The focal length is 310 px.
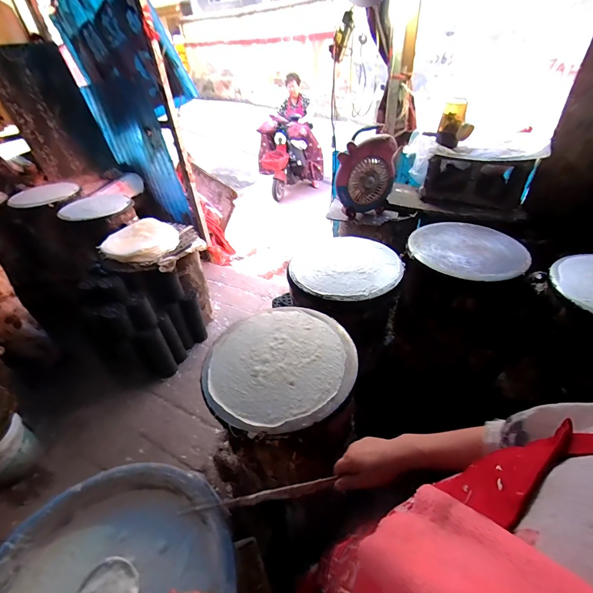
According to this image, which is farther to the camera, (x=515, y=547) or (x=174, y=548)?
(x=174, y=548)

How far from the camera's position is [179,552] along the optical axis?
0.661 meters

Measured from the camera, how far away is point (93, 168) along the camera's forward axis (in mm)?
2352

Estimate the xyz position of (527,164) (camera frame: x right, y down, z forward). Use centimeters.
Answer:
(93.9, -53.6, 126.8)

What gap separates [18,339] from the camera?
5.432 feet

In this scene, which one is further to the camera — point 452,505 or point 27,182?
point 27,182

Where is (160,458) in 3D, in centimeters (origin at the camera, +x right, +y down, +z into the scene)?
(-63.2, 75.3, 145.2)

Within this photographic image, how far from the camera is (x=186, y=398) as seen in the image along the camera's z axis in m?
1.711

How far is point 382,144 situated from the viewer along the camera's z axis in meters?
1.206

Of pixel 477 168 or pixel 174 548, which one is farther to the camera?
pixel 477 168

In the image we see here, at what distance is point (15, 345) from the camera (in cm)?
164.9

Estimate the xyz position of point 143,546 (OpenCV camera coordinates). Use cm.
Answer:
(-32.6, 53.1, 66.5)

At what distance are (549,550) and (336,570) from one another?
1.384ft

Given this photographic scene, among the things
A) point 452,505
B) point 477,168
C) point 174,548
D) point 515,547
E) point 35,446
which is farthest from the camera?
point 35,446

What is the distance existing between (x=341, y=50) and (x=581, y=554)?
156.9cm

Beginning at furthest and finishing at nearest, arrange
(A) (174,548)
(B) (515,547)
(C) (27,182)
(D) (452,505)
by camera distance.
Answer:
(C) (27,182)
(A) (174,548)
(D) (452,505)
(B) (515,547)

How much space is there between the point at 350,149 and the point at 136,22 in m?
1.588

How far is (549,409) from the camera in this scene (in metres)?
0.373

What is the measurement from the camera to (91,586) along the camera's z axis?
18.77 inches

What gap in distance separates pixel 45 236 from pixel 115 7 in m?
1.369

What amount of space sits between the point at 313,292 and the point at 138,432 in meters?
1.249

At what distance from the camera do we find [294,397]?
0.683 metres

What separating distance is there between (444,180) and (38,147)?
2.605m
